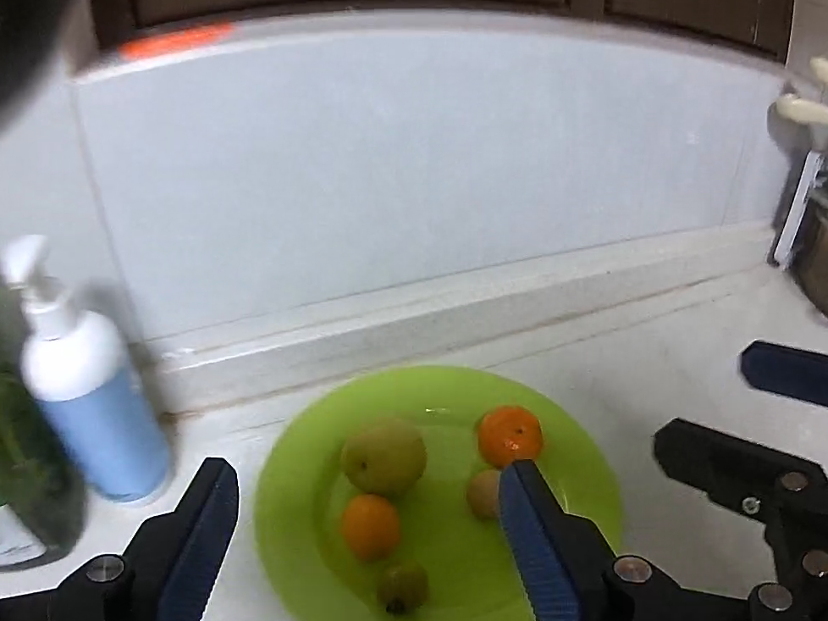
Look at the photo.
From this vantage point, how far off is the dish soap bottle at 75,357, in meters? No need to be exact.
Estimated at 0.24m.
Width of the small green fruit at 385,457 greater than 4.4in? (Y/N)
N
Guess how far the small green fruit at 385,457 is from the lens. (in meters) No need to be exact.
Depth: 0.29m.
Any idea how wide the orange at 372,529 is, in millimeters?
I'd put it at 33mm.
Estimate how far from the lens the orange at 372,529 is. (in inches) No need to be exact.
I'd estimate 11in.
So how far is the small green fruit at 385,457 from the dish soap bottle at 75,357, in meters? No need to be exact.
That's roughly 0.18m.
